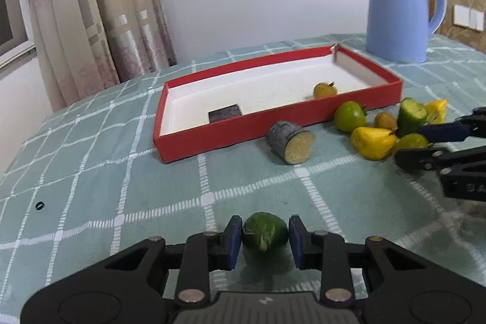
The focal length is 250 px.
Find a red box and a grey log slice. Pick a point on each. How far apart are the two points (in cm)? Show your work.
Red box: at (245, 130), depth ≈ 26.2 cm
Grey log slice: at (225, 113), depth ≈ 25.6 cm
Offset across the image ≈ 2.7 cm
Depth offset = 26.2 - 25.6 = 0.6 cm
Straight-line distance = √(offset across the image² + depth offset²) = √(2.7² + 0.6²) = 2.8 cm
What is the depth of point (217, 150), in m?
0.269
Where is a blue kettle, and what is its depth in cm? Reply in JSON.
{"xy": [398, 9], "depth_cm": 38.8}
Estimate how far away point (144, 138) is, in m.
0.313
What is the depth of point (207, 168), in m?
0.250
